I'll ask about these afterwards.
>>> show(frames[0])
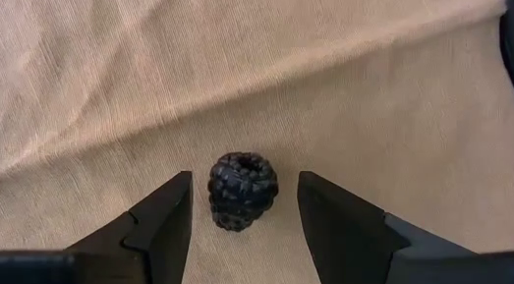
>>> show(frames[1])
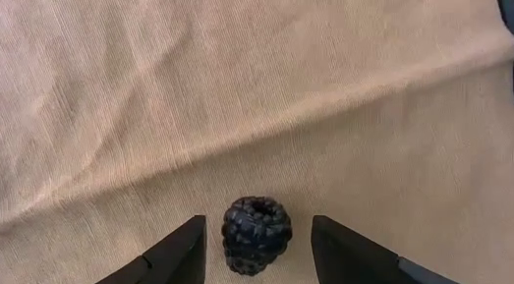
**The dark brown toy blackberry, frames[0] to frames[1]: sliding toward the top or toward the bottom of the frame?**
Toward the bottom

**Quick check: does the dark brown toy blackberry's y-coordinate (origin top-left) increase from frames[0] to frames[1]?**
Yes

